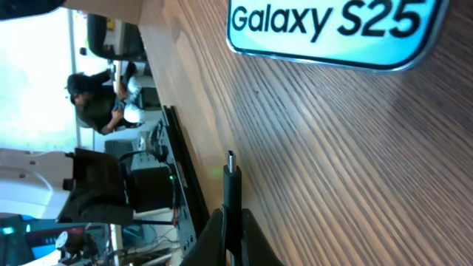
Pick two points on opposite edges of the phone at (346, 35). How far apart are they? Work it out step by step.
True size ≈ 6.7 cm
Opposite edges: (226, 35), (437, 35)
Size in pixels = 437 - 226 = 211 px
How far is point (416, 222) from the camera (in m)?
0.119
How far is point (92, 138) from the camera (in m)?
3.210
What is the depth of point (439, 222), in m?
0.112
